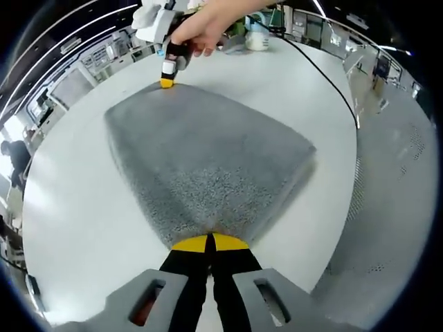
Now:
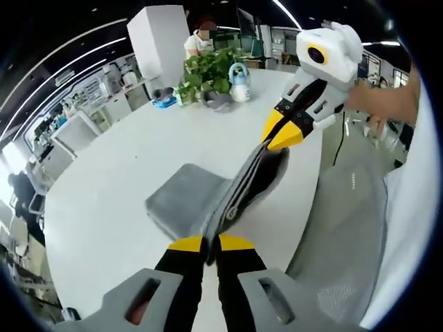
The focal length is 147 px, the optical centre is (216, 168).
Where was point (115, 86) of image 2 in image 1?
[122, 49]
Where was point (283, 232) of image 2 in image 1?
[325, 188]
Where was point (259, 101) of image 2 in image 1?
[278, 53]
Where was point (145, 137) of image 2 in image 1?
[140, 76]
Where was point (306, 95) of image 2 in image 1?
out of view
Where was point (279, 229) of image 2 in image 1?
[319, 183]
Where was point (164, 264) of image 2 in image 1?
on the gripper
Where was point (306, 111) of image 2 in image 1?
out of view
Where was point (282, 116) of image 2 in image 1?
out of view
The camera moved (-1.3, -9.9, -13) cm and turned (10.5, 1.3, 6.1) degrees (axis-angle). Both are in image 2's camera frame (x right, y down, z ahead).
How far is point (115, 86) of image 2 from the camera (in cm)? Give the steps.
In image 1: (122, 49)
Lens distortion: too large to triangulate
Estimated depth ~ 229.4 cm
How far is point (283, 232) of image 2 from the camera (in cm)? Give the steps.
In image 1: (325, 188)
Lens distortion: too large to triangulate
Estimated depth ~ 26.3 cm
